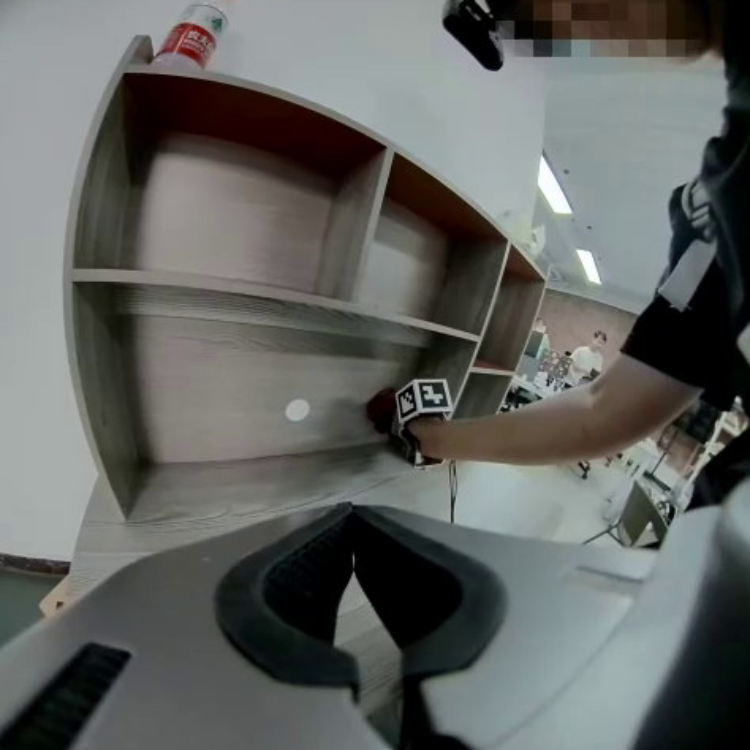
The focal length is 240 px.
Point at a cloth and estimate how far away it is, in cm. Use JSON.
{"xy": [385, 409], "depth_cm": 55.1}
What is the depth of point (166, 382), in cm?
33.2
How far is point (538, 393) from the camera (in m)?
2.11
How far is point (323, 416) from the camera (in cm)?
51.4
